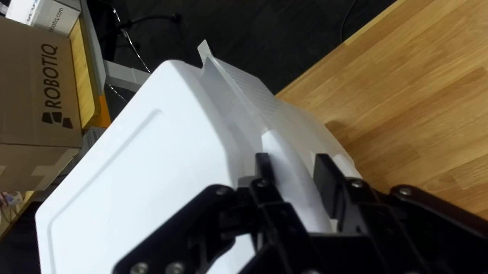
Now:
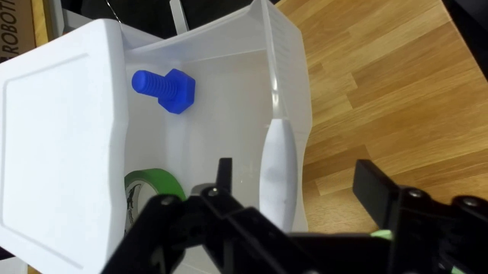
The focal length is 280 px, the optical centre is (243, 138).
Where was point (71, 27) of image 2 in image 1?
[112, 77]
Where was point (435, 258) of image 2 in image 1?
on the gripper
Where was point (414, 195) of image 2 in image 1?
on the gripper
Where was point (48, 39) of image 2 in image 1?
[91, 89]
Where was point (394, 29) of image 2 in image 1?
out of view
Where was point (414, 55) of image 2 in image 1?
out of view
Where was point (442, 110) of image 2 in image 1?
out of view
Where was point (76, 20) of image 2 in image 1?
[116, 69]
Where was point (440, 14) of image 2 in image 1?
out of view
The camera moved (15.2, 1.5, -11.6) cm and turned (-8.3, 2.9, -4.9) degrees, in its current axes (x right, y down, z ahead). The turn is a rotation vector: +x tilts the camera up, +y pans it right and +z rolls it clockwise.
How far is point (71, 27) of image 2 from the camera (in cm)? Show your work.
Same point in image 1: (112, 77)
Lens distortion: small
Without the rotation = (112, 77) rotated by (8.3, -2.9, 4.9) degrees = (95, 18)
Shift in x = 95 − 71 = 24 px
Pixels from centre = 95 − 243 = -148 px
Depth = (focal length × move right − pixels from centre × move ahead) / shift = (280 × 15.2 − (-148) × (-11.6)) / 24 = (4256 − 1716.8) / 24 = 2539.2 / 24 = 105.8 cm
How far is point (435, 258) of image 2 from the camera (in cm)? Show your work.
Same point in image 1: it moves with the camera, so can't triangulate
Estimated depth ≈ 7.7 cm
